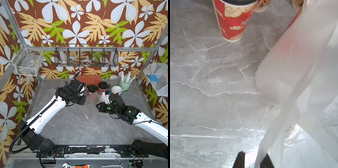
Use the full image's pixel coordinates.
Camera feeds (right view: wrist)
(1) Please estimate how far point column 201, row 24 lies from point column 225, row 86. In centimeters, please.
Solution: 15.2 cm
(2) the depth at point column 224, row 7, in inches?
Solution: 7.5 in
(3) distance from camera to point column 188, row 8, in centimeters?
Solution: 31.7 cm
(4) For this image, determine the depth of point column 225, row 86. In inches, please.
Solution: 12.6 in
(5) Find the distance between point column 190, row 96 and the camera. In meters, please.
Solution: 0.303 m
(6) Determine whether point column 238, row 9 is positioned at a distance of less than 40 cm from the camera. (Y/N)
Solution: Y
